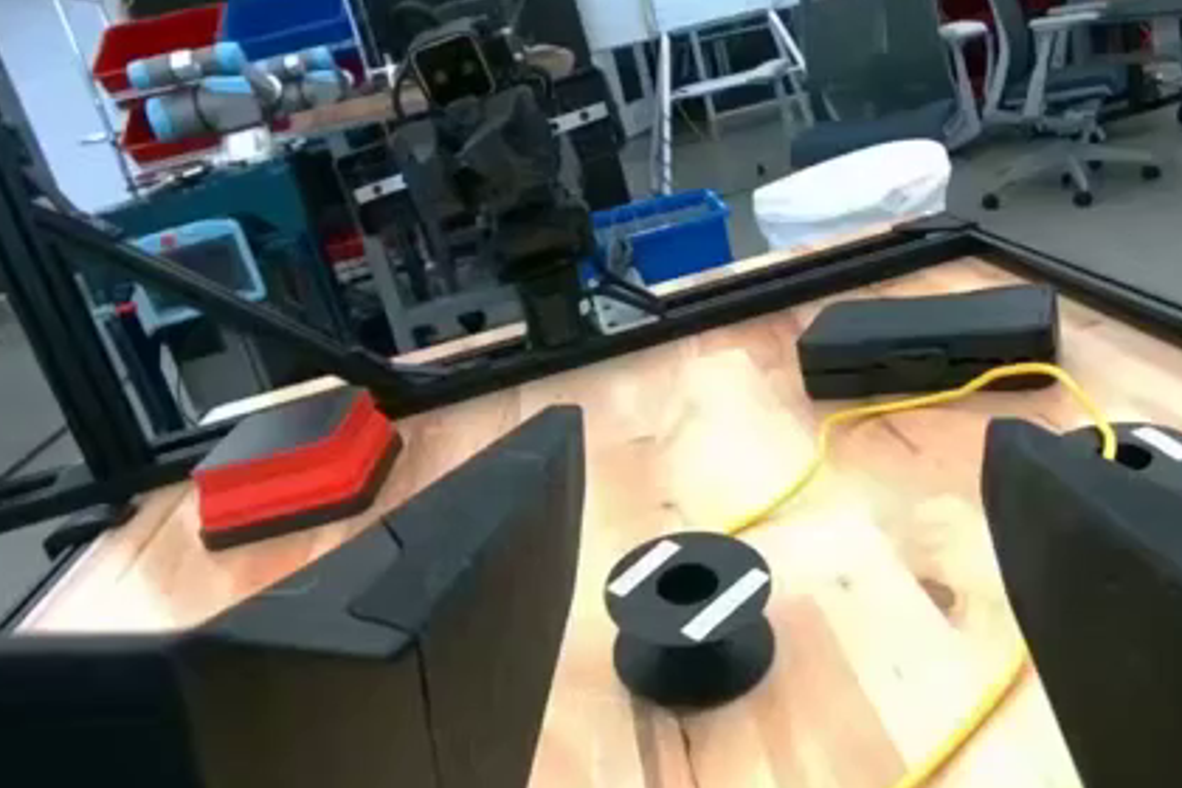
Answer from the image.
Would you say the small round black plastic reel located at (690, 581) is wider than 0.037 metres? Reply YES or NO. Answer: YES
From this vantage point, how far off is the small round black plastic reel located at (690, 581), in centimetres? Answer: 37.9 centimetres
